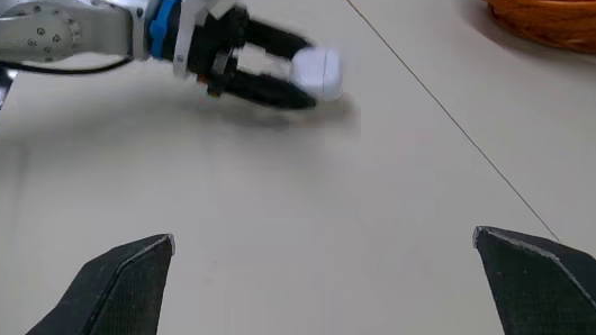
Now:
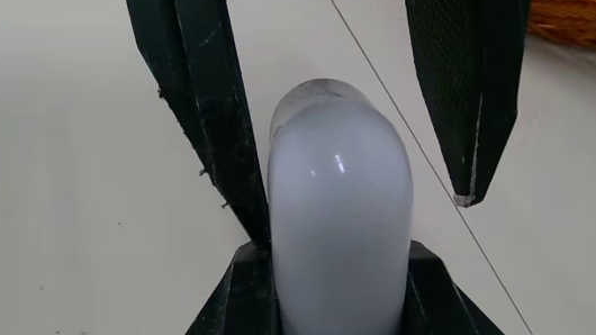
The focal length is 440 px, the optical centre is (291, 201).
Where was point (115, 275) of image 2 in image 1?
[244, 223]
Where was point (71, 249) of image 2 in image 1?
[214, 208]
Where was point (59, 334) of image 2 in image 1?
[212, 255]
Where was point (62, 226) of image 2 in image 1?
[207, 196]
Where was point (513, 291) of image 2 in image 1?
[551, 229]
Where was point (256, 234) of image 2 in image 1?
on the gripper
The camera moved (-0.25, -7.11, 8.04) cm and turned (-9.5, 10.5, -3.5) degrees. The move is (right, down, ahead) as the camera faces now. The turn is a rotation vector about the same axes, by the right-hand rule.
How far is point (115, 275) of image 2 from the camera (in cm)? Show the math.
Same point in image 1: (244, 223)
Lens distortion: small
With the camera's turn undone = (244, 223) rotated by (9.5, -10.5, 3.5) degrees = (160, 143)
Shift in y = 143 - 275 = -132 px
Pixels from centre = 143 - 201 = -58 px
Depth = (focal length × move down - pixels from centre × move ahead) / shift = (440 × (-7.11) - (-58) × 8.04) / (-132) = (-3128.4 - (-466.32)) / (-132) = -2662.08 / (-132) = 20.2 cm
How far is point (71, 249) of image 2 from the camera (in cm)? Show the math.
Same point in image 1: (214, 208)
Lens distortion: small
With the camera's turn undone = (214, 208) rotated by (9.5, -10.5, 3.5) degrees = (127, 125)
Shift in y = 125 - 249 = -124 px
Pixels from centre = 125 - 201 = -76 px
Depth = (focal length × move down - pixels from centre × move ahead) / shift = (440 × (-7.11) - (-76) × 8.04) / (-124) = (-3128.4 - (-611.04)) / (-124) = -2517.36 / (-124) = 20.3 cm
